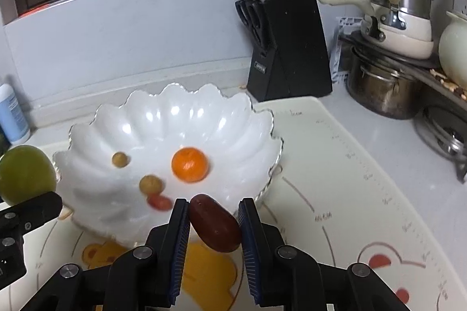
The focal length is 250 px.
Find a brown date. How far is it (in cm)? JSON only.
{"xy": [215, 225], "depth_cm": 10.7}
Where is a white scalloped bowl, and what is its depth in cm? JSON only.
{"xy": [148, 128], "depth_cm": 38.7}
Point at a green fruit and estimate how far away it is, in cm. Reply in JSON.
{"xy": [26, 175], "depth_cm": 12.8}
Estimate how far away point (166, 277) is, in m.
0.068
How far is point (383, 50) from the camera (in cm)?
37.1
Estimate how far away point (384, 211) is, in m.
0.255
